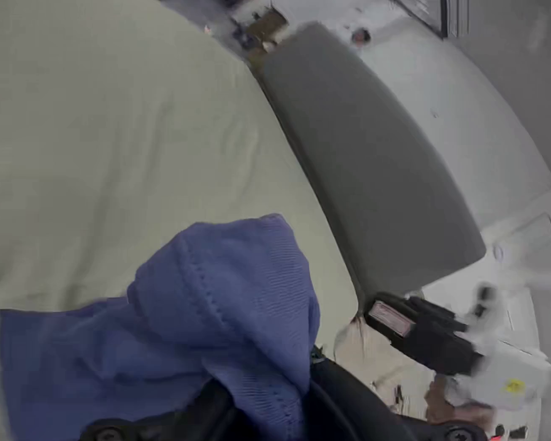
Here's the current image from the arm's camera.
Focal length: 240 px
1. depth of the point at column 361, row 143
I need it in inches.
33.5 inches, roughly.
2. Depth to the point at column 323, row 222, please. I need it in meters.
Somewhere near 0.903 meters.
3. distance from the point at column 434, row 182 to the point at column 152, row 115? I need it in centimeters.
Around 84.6 centimeters, point to point.
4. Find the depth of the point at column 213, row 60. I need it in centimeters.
I'd estimate 90.5 centimeters.
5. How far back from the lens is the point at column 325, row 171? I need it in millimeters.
That's 923 millimeters.
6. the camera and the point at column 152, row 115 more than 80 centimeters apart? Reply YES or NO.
NO
